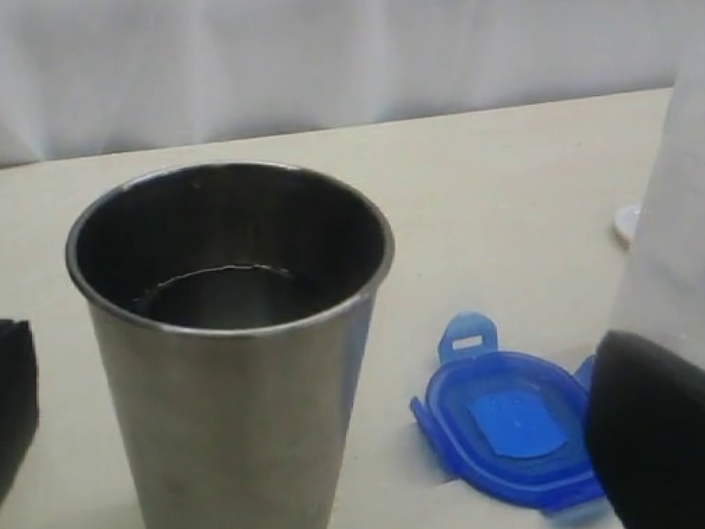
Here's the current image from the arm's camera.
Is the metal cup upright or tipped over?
The metal cup is standing upright.
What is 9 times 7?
It's 63.
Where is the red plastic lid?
The plastic lid is blue, not red, and it lies on the table at the lower right.
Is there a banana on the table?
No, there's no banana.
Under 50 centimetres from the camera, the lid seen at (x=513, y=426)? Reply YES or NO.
YES.
